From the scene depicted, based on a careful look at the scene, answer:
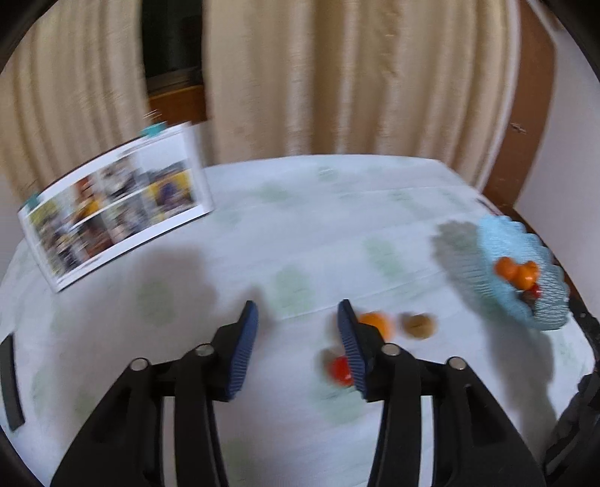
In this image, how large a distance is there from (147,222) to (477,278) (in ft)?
1.54

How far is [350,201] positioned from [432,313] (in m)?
0.21

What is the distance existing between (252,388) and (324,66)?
0.68 metres

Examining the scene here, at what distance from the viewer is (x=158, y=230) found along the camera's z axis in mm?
284

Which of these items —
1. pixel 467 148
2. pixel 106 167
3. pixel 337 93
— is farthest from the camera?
pixel 467 148

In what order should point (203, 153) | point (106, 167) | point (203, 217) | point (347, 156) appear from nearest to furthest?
point (106, 167) → point (203, 217) → point (347, 156) → point (203, 153)

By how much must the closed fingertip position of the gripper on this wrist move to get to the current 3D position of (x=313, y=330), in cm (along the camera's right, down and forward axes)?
(1.5, 4.4, 7.7)

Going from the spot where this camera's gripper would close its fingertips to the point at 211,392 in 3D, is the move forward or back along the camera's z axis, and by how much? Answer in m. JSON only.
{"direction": "back", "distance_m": 0.069}

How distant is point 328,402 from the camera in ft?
0.52

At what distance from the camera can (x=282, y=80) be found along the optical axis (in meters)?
0.44

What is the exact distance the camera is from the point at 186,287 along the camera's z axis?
0.23 metres

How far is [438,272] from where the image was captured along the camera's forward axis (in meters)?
0.26

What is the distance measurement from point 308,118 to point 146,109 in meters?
0.47

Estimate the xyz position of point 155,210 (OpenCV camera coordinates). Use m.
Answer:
(-0.197, -0.051, 0.273)

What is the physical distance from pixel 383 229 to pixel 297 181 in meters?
0.17

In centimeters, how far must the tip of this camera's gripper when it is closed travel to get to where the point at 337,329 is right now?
9.7

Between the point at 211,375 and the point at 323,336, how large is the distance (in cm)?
15.1

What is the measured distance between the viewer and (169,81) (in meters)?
0.49

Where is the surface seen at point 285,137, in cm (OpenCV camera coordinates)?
(-3.1, -28.0, 54.1)

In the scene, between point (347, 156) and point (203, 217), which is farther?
point (347, 156)

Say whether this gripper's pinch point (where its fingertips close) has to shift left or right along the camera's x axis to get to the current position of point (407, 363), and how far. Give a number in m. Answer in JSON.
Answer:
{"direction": "right", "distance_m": 0.038}

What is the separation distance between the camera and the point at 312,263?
0.27 meters

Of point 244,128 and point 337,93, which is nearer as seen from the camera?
point 337,93

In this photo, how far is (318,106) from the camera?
1.889ft

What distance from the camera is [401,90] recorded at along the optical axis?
0.60 meters

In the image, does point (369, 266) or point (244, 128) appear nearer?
point (369, 266)

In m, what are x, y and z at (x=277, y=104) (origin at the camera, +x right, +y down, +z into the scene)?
(-0.051, -0.353, 0.492)
